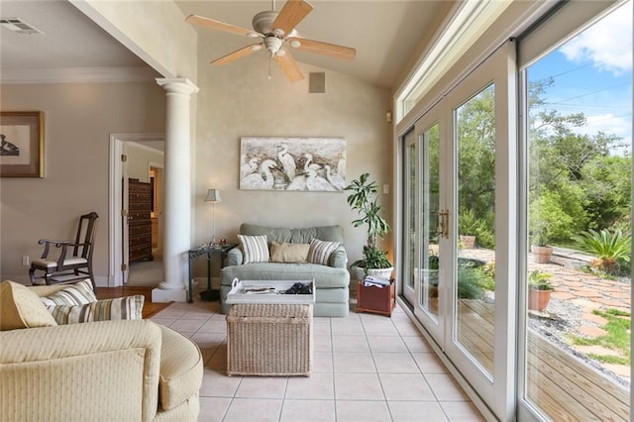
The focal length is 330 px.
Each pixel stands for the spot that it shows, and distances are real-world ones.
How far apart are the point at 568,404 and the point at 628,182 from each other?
40.8 inches

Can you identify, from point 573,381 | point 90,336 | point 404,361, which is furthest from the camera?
point 404,361

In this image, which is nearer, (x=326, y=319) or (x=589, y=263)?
(x=589, y=263)

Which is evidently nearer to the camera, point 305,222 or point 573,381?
point 573,381

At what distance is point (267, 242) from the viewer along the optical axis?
14.3ft

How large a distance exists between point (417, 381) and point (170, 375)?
163cm

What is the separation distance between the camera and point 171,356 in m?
1.62

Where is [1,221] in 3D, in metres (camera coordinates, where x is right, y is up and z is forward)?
(-4.55, -0.15, 4.71)

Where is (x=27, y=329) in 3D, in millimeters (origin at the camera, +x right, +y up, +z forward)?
(-1040, -425, 1173)

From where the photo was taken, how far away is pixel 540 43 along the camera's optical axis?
156 centimetres

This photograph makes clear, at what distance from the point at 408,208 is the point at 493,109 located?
7.18ft

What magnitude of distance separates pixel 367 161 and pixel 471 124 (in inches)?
95.2

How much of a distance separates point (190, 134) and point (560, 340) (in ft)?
14.7

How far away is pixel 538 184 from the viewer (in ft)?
5.33

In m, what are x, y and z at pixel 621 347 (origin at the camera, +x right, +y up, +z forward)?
(1.12, -0.50, 1.20)

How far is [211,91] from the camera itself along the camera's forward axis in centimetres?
462

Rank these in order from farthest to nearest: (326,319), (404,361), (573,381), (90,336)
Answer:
(326,319), (404,361), (573,381), (90,336)

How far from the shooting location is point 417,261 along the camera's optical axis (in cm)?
347

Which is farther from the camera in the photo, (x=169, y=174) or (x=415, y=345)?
(x=169, y=174)

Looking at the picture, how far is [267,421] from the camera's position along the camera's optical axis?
1825 mm

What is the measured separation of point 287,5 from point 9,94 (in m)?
5.17

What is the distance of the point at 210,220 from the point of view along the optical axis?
468cm

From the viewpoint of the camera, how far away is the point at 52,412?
114cm
